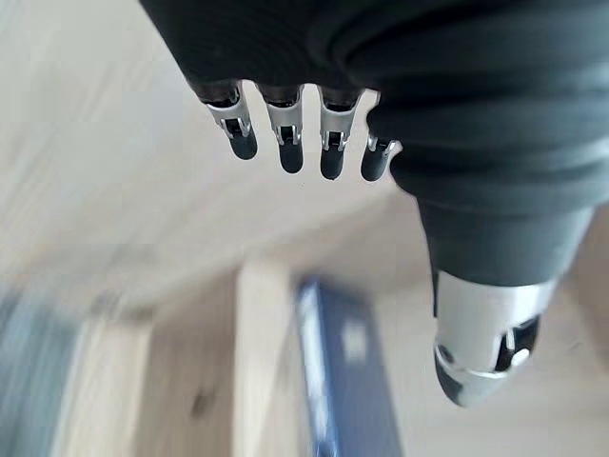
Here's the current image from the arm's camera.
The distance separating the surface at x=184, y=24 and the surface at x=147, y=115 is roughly 20.8 centimetres.
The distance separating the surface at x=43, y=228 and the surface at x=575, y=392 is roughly 69.3 centimetres.
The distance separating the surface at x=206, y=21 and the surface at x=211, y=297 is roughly 39.7 centimetres.
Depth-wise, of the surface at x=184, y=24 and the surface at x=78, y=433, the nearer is the surface at x=184, y=24.
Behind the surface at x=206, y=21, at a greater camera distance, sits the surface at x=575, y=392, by 34.3 centimetres.
